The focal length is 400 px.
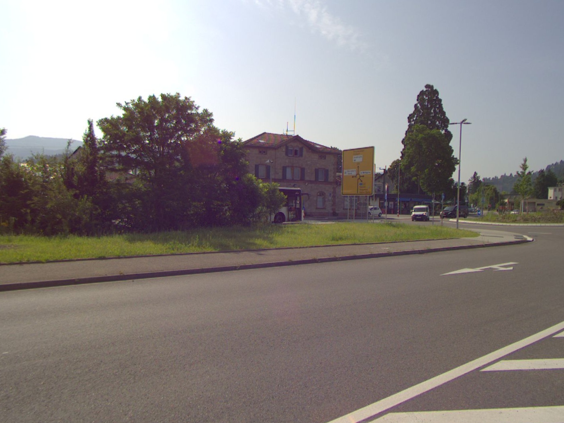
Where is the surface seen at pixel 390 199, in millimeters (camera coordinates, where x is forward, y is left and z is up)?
(74950, -20005, 2085)

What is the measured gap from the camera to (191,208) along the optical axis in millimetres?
23616

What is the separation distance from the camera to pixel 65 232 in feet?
42.7

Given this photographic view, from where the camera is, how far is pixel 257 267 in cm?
1025

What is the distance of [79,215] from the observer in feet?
47.5

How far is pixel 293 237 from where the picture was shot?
16.3 metres

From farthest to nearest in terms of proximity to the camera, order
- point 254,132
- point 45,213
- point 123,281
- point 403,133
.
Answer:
point 403,133
point 254,132
point 45,213
point 123,281

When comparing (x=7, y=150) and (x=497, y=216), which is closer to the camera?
(x=7, y=150)

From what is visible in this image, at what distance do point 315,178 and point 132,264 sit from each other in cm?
4681

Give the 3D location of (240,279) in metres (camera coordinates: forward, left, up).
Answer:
(8.53, 0.91, -1.42)

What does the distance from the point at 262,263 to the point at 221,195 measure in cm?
1131

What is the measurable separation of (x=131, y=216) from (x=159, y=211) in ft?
4.44

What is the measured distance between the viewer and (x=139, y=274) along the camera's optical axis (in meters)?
8.92

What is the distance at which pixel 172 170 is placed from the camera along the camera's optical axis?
738 inches

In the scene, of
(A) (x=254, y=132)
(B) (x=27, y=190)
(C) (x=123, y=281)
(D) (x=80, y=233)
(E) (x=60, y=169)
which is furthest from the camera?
(A) (x=254, y=132)

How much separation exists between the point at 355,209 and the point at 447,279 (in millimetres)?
50303

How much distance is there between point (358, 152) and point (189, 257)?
23.3m

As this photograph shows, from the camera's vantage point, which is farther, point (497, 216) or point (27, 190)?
point (497, 216)

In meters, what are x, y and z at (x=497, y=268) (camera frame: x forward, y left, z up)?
(11.19, -5.84, -1.49)

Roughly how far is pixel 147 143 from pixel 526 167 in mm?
45496

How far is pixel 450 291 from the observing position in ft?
25.8

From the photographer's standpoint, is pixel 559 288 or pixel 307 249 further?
pixel 307 249

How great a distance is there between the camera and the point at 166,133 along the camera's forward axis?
18846mm
